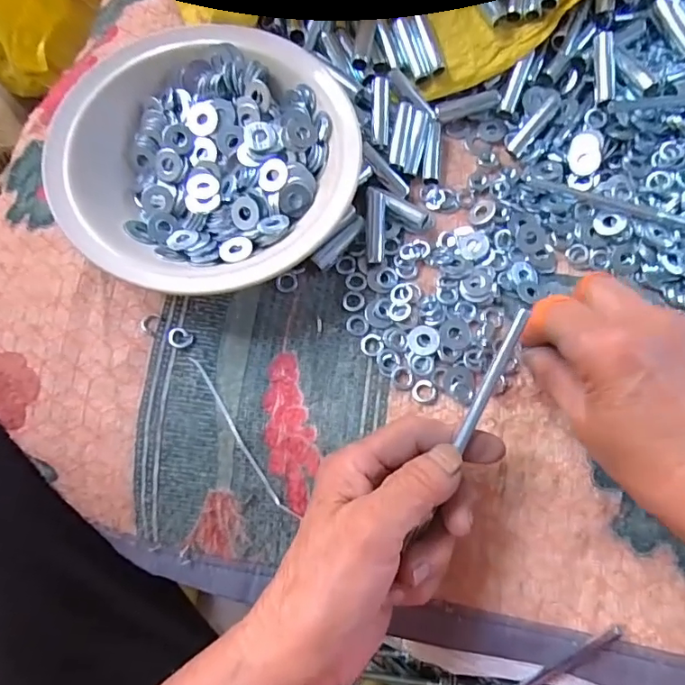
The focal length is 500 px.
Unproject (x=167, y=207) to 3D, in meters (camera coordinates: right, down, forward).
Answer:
(-0.104, -0.080, 0.301)

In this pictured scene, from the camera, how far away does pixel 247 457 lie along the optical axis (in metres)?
0.288

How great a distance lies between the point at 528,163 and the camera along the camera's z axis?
1.083ft

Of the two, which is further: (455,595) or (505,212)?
(505,212)

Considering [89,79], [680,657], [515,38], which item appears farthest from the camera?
[515,38]

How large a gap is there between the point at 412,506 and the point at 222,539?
0.440 feet

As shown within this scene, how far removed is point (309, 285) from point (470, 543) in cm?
17.7

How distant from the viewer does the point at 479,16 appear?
0.323 meters

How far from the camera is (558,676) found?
0.278 meters

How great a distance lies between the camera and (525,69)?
1.074ft

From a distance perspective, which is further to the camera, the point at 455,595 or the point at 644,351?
the point at 455,595

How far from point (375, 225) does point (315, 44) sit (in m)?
0.127

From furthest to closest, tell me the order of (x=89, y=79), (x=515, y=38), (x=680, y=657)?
1. (x=515, y=38)
2. (x=89, y=79)
3. (x=680, y=657)

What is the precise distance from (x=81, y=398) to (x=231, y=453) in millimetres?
92

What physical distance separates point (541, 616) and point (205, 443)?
20.7 centimetres

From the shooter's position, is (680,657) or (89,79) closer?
(680,657)

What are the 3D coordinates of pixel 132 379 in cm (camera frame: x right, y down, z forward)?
(-12.2, 2.1, 29.2)

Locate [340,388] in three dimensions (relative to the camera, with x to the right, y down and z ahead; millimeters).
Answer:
(-1, 27, 293)

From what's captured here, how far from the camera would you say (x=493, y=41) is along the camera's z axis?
324 mm

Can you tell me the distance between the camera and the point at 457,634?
0.283m

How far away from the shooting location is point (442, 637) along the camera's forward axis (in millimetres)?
285

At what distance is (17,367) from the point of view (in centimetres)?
29.4

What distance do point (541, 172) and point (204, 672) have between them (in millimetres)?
329
